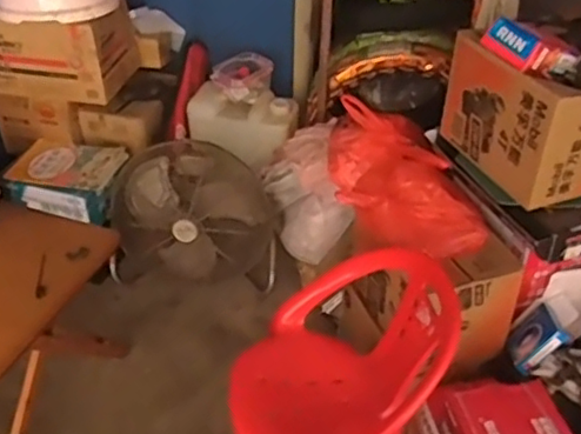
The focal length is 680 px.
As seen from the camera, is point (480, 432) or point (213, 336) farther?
point (213, 336)

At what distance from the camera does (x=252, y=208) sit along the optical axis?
209.7 cm

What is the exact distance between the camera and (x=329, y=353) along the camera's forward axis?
157.6 cm

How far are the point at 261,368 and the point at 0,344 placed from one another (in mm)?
538

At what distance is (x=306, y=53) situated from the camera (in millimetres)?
2422

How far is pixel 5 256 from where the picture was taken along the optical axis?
5.160ft

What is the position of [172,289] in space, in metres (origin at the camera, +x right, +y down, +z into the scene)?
(-0.376, 0.232, 2.152)

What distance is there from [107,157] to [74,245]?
61.7 centimetres

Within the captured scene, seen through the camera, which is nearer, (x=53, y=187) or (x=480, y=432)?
(x=480, y=432)

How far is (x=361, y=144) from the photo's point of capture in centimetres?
187.2

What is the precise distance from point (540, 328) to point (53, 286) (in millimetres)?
1132

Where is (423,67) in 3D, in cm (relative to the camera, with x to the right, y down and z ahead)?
(41.8, -46.8, 213.1)

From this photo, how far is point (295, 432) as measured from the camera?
138.9 cm

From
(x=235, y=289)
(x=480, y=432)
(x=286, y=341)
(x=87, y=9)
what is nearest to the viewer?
(x=480, y=432)

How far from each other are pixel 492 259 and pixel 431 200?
201 mm

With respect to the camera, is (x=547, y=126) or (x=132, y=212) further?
(x=132, y=212)

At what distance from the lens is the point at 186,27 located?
246.5cm

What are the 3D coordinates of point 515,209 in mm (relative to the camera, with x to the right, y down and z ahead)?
(501, -16, 1514)

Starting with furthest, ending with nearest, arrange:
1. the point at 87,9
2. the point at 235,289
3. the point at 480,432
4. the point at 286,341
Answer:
the point at 235,289
the point at 87,9
the point at 286,341
the point at 480,432

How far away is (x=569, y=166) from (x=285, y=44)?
1252mm

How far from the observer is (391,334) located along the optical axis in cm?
157.0

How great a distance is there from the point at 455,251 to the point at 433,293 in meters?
0.220

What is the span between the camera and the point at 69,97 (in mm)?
2128
